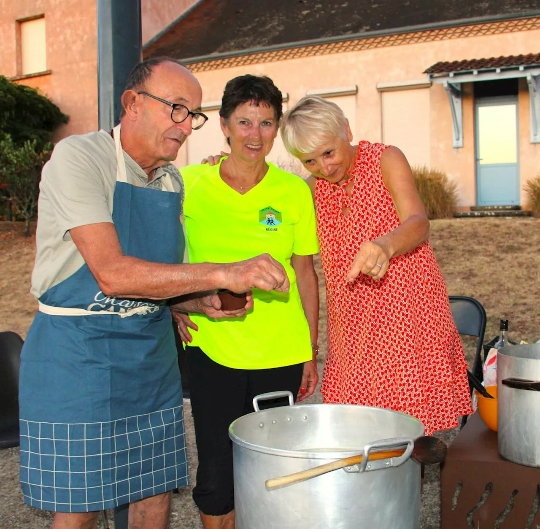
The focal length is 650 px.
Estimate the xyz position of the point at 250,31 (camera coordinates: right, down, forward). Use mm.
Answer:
(-546, -6487, 18094)

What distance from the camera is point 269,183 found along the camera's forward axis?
8.64 feet

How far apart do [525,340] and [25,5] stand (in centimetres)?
1823

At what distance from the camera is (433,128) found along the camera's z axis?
1508 cm

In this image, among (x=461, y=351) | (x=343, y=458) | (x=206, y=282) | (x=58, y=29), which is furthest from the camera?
(x=58, y=29)

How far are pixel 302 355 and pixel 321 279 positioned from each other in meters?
7.13

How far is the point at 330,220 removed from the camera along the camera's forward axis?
264 centimetres

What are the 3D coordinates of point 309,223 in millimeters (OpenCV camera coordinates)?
(162, -167, 2672)

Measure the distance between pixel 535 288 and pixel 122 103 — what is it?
23.7 ft

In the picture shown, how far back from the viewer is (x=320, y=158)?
254 centimetres

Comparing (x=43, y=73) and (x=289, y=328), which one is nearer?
(x=289, y=328)

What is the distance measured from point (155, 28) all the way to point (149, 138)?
19204mm

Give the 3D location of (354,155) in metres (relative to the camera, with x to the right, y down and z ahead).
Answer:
(0.34, -0.44, 2.61)

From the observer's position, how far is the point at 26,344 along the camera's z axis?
2055mm

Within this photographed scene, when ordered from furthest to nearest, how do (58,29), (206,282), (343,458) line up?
(58,29)
(206,282)
(343,458)

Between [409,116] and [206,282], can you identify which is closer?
[206,282]

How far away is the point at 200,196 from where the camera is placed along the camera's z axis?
2.58 meters

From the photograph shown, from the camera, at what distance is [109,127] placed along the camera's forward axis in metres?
2.73

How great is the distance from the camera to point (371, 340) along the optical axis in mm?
2500

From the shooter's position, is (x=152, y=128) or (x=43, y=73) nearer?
(x=152, y=128)

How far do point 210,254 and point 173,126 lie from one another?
588 mm

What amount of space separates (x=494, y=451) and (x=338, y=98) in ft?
48.4

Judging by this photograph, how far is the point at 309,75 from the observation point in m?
16.3
